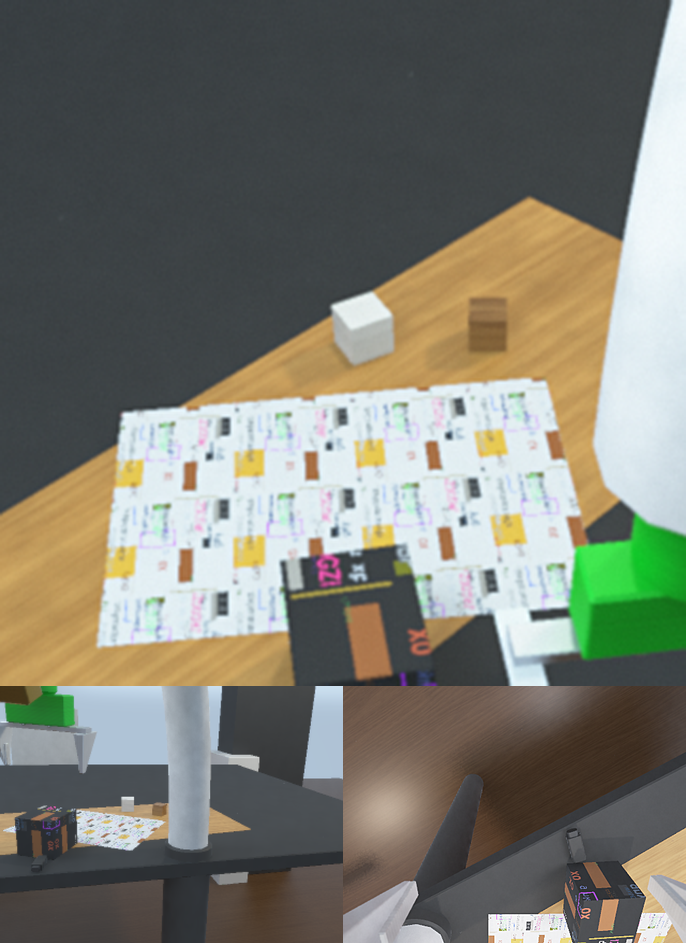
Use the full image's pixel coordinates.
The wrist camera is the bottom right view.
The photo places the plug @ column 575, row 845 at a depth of 12 inches.
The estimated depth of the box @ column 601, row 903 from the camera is 10 inches.
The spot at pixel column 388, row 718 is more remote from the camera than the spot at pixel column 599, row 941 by 25 inches.
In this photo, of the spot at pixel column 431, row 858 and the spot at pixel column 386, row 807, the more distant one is the spot at pixel column 386, row 807.
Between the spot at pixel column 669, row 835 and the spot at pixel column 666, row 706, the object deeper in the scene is the spot at pixel column 666, row 706.
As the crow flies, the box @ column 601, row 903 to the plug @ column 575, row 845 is 3 inches.
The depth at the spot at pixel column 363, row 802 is 42 inches.
